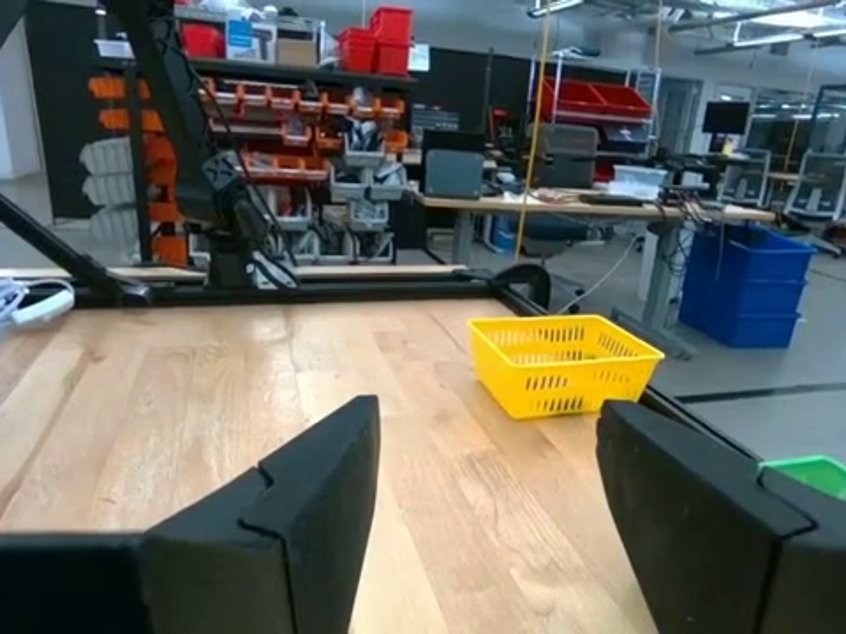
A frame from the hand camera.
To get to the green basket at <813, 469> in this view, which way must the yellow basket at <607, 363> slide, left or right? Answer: right
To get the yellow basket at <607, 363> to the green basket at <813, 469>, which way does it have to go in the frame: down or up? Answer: down
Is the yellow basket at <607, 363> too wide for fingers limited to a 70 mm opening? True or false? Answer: true
